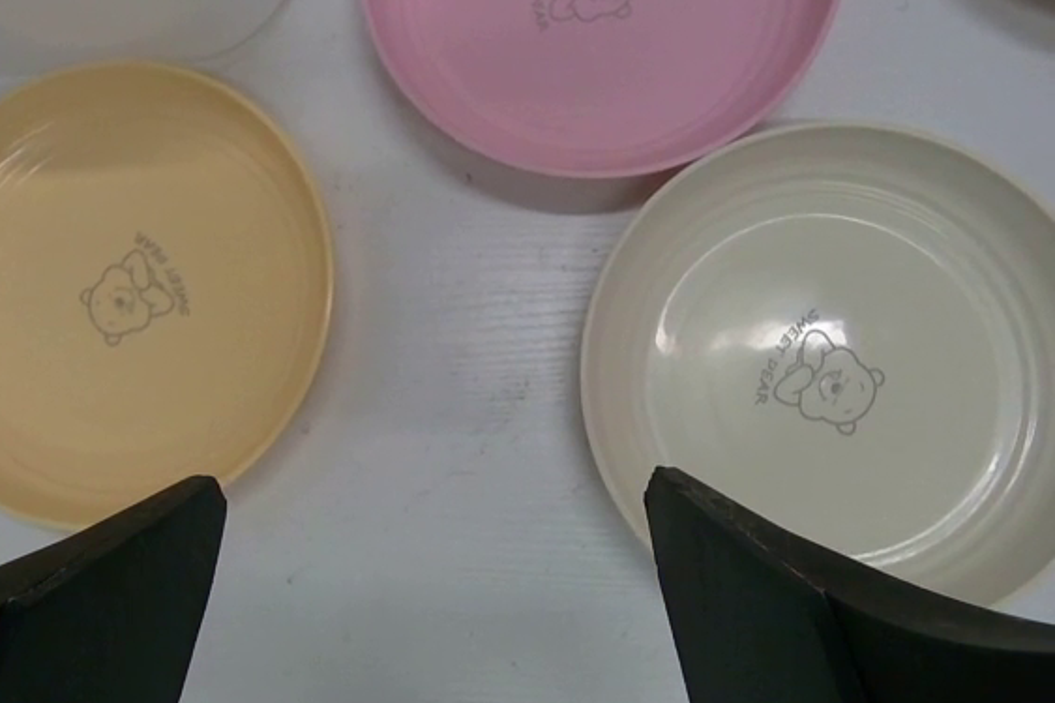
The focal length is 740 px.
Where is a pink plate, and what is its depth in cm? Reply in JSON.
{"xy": [606, 30], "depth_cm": 32.3}
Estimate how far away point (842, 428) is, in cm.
29.6
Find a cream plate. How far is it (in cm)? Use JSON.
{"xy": [831, 358], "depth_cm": 30.0}
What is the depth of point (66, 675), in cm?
9.0
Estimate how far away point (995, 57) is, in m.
0.31
